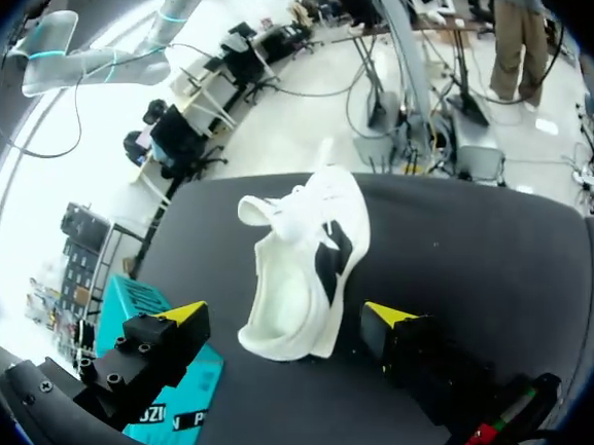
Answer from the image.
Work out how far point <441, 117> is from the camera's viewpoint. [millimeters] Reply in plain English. Seen from the camera, point <441, 117> lies at a depth of 837mm.
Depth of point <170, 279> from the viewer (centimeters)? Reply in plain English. From where the picture was taken, point <170, 279> is about 53.0cm away.
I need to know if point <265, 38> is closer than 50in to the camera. Nope
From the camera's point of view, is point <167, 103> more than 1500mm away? Yep
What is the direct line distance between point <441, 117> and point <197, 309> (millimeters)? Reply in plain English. A straight line from point <441, 117> to point <197, 309> would be 1231mm long.
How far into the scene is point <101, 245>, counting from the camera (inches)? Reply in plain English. The range from the camera to point <101, 245> is 68.4in.
